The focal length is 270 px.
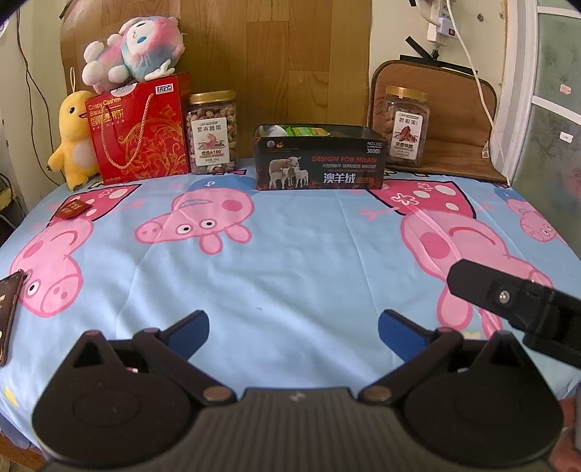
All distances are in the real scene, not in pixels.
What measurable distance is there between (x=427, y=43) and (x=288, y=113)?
0.386 metres

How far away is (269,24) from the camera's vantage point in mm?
413

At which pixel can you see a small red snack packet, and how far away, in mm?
(74, 210), 356 mm

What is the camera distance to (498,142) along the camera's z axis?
558mm

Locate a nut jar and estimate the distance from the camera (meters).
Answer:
(212, 133), 0.427 meters

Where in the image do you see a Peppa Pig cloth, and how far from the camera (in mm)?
(291, 254), 284 mm

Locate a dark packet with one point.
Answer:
[8,312]

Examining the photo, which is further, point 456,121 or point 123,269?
point 456,121

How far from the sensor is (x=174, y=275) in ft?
0.833

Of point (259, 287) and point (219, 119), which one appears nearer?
point (259, 287)

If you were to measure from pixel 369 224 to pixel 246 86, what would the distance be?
0.416m

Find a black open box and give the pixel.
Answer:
(319, 163)

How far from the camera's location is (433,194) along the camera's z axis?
41.2cm

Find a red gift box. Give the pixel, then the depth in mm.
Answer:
(140,131), 407 mm

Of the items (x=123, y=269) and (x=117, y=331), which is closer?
(x=117, y=331)

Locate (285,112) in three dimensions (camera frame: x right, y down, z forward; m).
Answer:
(-0.025, -0.306, 0.548)

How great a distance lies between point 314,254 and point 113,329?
0.216 meters

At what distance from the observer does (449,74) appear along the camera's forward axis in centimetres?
46.9

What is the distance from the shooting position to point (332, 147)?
14.63 inches

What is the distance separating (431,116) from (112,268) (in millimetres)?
695

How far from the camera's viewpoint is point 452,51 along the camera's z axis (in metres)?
0.440

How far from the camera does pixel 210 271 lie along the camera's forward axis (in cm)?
26.1

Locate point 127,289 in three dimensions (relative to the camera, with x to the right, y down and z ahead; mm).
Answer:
(-172, 41, 234)
